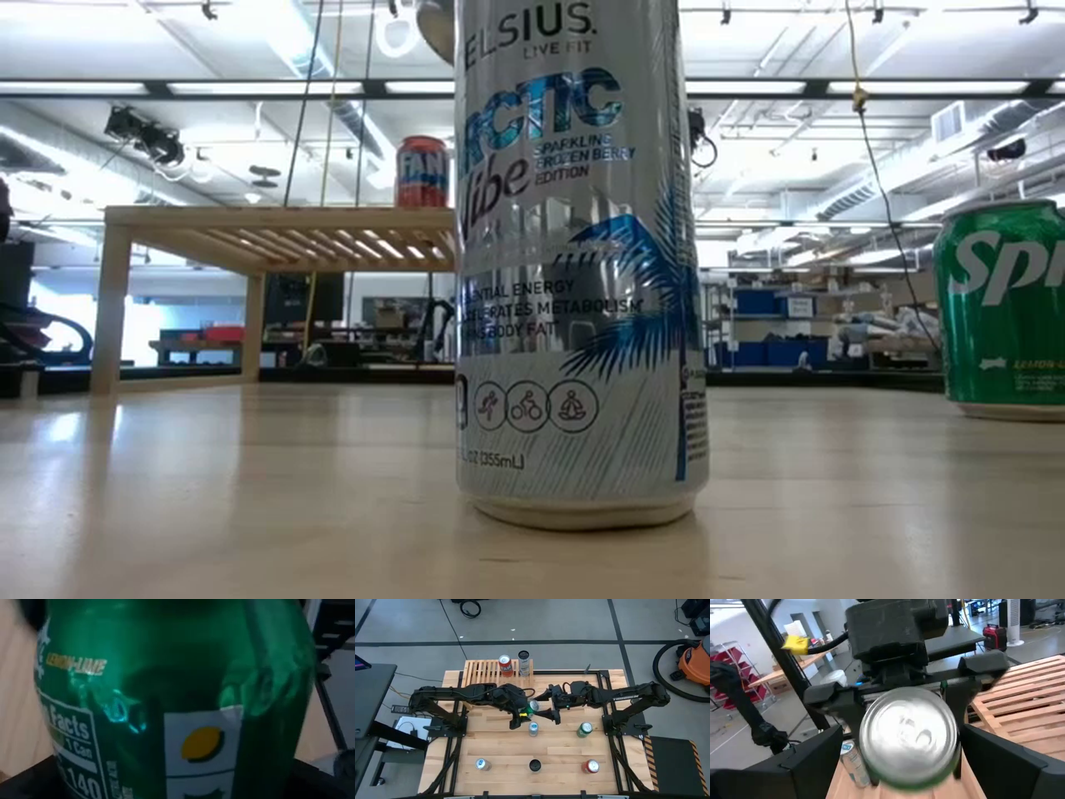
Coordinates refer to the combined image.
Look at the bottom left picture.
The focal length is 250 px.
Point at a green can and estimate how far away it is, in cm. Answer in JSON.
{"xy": [170, 707], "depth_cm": 4.9}
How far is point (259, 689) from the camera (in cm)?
5.0
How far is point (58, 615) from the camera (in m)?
0.055
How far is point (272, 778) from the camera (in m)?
0.061
